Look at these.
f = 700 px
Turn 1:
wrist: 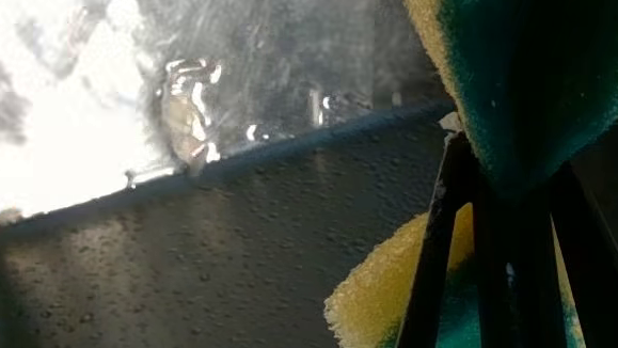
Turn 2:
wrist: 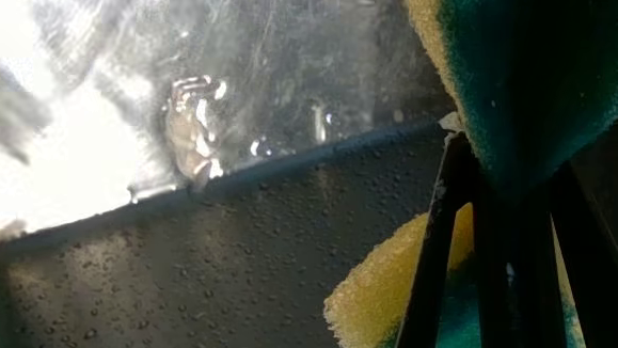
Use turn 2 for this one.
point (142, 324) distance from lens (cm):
35.7
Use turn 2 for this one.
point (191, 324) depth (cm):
35.4
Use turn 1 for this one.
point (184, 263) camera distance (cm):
38.2
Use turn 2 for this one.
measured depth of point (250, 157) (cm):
44.3
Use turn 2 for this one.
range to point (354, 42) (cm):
44.0
